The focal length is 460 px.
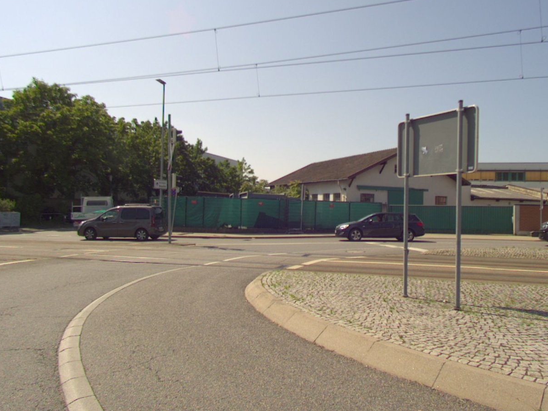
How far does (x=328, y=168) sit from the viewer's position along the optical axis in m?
51.9

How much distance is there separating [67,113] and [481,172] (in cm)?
3653

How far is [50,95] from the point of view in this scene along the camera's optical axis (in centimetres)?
3847

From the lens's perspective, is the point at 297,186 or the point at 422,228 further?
the point at 297,186

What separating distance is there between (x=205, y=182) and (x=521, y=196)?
42188 millimetres

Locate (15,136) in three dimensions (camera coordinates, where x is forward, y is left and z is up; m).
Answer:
(36.32, 20.40, 5.28)

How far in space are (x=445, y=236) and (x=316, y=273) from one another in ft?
67.5

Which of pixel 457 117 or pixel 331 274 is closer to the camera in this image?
pixel 457 117

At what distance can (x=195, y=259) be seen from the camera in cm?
1459

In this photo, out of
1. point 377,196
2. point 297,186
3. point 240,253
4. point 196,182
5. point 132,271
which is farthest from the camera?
point 196,182

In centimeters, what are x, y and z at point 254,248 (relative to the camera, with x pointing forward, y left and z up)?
(1987, 84, -180)

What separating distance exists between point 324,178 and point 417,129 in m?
39.0

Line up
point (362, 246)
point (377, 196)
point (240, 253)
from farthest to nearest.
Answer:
point (377, 196) > point (362, 246) > point (240, 253)

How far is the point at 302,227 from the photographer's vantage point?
95.6ft

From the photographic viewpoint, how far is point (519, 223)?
28.5 metres

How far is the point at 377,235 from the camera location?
75.9 ft

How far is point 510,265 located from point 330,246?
8.70 m

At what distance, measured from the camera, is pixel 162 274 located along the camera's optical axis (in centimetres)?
1139

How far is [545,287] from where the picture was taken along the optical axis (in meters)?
9.79

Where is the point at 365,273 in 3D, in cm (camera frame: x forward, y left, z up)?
(1192, -242, -172)

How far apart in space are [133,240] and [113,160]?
20.7m

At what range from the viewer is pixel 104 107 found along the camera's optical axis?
44297 millimetres

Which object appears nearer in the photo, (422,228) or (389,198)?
(422,228)
